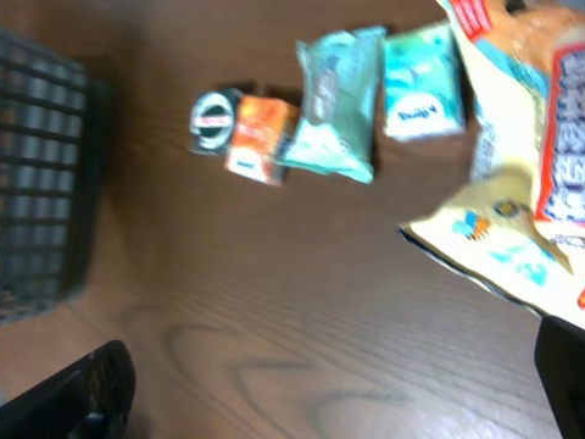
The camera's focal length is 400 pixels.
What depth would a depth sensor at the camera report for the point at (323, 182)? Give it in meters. Around 0.347 m.
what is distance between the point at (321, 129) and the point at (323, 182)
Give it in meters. Around 0.060 m.
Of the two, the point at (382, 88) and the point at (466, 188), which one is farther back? The point at (382, 88).
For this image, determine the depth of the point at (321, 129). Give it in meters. Around 0.299 m.
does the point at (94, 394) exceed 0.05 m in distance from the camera Yes.
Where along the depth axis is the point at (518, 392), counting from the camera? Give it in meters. Around 0.246 m.
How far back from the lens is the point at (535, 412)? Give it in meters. Around 0.240 m.
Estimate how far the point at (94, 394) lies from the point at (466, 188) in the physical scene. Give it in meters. Around 0.206 m.
